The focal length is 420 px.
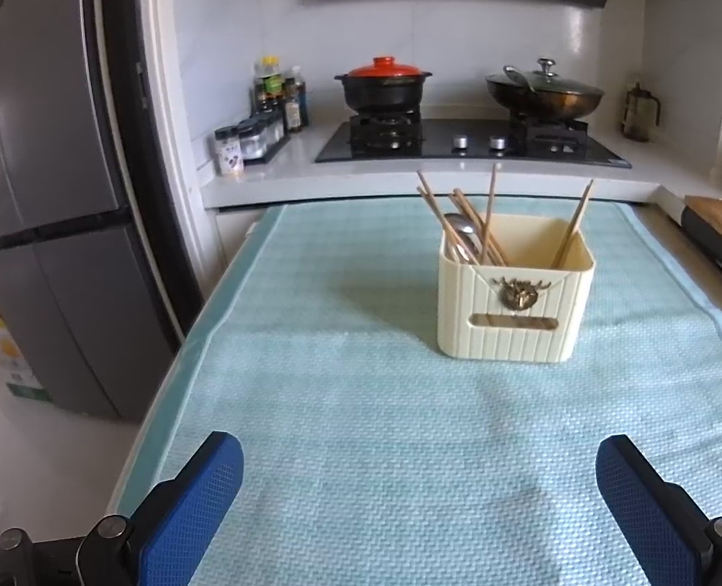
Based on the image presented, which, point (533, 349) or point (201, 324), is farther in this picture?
point (201, 324)

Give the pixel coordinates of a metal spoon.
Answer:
(466,234)

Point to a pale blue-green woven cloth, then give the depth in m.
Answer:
(420, 479), 0.347 m

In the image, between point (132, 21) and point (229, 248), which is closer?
point (132, 21)

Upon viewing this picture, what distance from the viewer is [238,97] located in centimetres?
106.2

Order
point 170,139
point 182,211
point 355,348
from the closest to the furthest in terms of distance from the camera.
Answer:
point 355,348 → point 170,139 → point 182,211

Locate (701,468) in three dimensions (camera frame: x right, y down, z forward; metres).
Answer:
(0.331, 0.172, 0.290)

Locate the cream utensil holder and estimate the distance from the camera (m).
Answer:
(515, 301), 0.403 m

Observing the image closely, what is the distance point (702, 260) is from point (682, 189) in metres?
0.228

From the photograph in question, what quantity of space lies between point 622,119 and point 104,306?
1734 millimetres

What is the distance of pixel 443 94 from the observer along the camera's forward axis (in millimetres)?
1247

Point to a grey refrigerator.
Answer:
[31, 192]

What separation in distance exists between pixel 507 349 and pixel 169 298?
84.6 cm

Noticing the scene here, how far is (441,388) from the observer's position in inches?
17.15

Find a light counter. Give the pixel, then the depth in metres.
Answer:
(660,164), 0.873 metres

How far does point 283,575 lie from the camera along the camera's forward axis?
28.1 cm

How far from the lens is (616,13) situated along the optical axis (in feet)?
3.198

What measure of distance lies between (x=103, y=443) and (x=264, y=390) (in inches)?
51.29

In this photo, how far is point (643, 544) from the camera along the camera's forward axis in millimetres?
65

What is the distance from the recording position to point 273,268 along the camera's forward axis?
26.70 inches

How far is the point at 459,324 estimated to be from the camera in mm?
440

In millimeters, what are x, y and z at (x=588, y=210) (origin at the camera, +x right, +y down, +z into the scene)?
(456, -175, 759)
